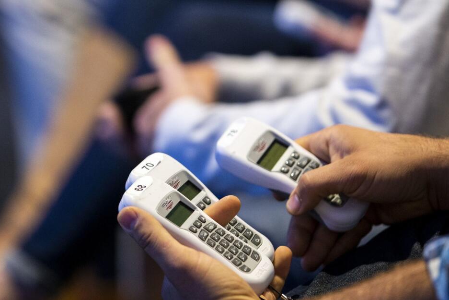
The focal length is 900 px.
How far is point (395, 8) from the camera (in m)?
0.900
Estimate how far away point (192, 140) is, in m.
0.976
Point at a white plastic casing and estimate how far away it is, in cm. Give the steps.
Pixel: (165, 202)
Endpoints: (131, 185), (269, 283)
Span in the image = √((269 − 131)² + (283 − 185)²) = 169 px
True span ≈ 13.0 cm
Distance = focal length × true span ÷ span in the image = 900 × 13.0 ÷ 169 = 69.2 cm
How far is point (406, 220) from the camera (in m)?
0.757
